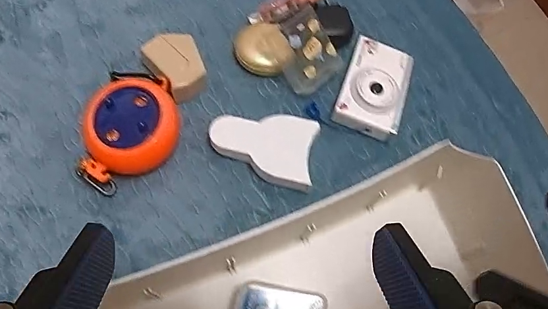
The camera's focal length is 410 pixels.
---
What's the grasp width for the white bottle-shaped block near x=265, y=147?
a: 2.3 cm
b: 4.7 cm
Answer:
b
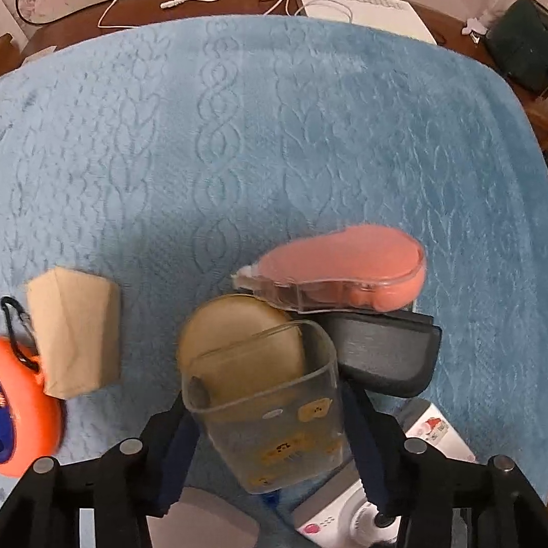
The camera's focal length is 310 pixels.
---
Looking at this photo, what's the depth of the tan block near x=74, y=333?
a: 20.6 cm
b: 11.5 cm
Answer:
b
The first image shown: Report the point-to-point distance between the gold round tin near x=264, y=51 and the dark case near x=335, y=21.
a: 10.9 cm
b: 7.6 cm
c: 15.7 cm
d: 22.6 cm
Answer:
b
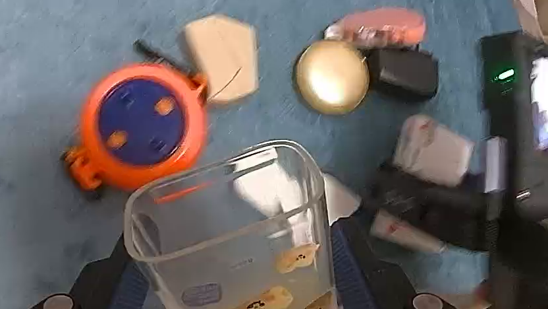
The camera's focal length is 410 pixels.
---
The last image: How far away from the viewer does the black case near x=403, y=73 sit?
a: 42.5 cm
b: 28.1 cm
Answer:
b
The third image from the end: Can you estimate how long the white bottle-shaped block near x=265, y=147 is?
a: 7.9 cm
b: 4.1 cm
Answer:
a
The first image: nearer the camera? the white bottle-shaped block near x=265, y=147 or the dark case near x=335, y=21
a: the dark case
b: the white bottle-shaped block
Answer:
b
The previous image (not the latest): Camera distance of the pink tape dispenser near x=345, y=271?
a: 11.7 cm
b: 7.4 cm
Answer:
a
